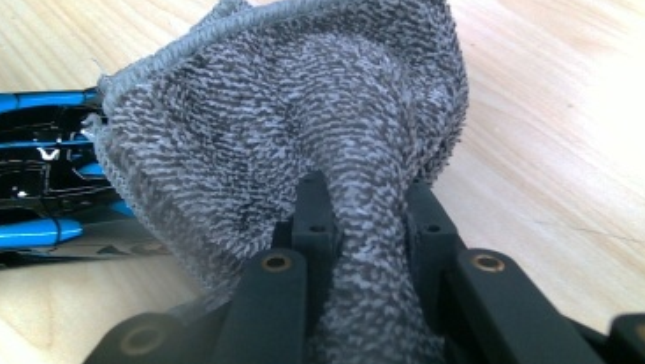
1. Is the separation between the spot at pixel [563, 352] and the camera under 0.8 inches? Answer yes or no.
No
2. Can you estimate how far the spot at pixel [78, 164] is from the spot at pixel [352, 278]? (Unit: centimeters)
11 centimeters
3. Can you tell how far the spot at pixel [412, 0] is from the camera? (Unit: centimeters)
10 centimeters
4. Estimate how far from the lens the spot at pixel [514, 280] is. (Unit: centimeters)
6 centimeters
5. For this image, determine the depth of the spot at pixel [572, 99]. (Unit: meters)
0.17 meters
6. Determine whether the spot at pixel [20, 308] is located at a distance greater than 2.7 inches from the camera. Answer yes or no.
Yes
